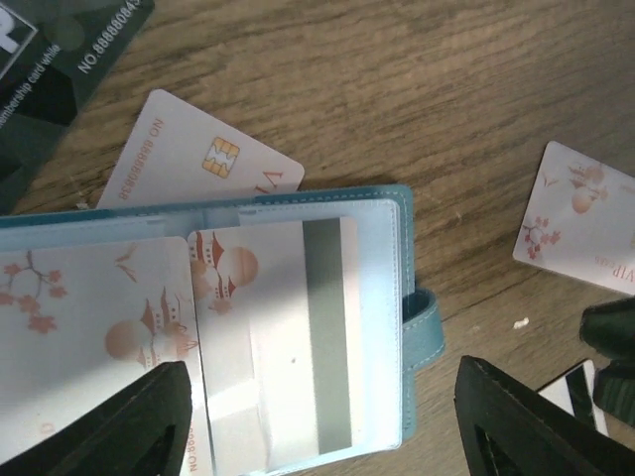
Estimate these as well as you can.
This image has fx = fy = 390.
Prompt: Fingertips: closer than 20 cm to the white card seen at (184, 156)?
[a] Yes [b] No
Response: [a]

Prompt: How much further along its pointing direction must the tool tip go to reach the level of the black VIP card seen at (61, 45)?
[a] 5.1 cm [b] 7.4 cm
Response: [a]

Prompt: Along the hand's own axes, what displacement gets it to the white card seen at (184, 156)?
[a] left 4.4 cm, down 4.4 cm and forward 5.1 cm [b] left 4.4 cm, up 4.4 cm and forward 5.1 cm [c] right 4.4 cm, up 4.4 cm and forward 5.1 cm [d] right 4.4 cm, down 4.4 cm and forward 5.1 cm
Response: [b]

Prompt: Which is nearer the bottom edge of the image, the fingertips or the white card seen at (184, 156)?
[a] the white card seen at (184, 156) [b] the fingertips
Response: [b]

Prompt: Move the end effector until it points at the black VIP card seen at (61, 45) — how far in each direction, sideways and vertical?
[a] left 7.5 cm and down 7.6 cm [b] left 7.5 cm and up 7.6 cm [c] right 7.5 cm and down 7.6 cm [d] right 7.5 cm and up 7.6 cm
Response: [b]

